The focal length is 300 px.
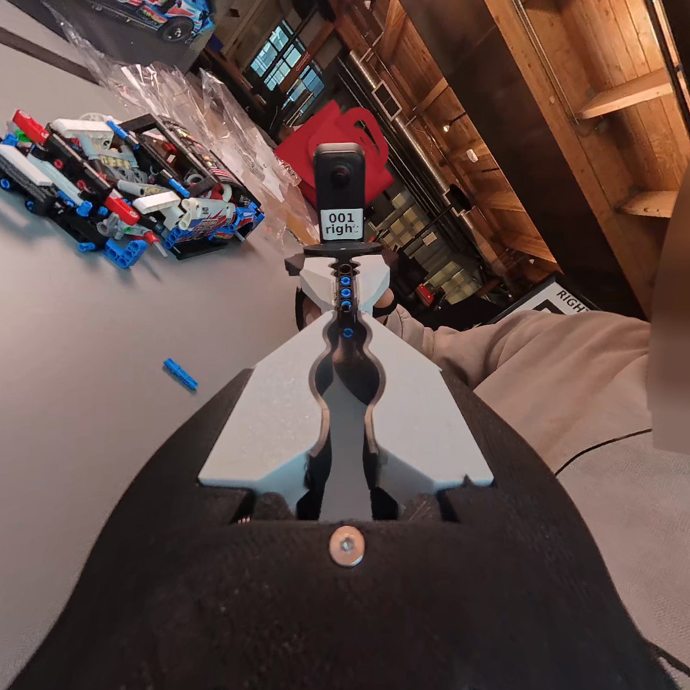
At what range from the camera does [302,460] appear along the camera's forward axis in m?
0.07

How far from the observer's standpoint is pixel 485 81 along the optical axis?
311.2 centimetres

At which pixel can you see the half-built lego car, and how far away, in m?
(128, 190), 0.220 m

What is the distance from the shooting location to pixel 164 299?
225mm

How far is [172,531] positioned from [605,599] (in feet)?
0.24

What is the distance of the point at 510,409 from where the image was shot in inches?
12.02

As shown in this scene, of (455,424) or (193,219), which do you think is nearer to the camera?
(455,424)

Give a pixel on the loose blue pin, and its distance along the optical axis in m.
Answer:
(180, 373), 0.188 m

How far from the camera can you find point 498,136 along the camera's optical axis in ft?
10.95

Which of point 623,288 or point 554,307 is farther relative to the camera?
point 623,288

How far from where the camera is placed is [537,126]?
325.7 centimetres

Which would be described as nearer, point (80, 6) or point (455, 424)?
point (455, 424)

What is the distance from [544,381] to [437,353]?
0.523ft

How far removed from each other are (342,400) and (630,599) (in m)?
0.26

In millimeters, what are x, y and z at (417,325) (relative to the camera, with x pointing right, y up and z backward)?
(104, 28, -428)

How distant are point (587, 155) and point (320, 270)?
4.74 m

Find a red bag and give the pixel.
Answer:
[339,136]

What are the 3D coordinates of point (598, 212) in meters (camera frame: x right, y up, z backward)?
(3.118, 1.629, -3.606)

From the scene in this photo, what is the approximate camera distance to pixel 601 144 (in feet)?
10.88

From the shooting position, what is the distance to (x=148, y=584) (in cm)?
4.6
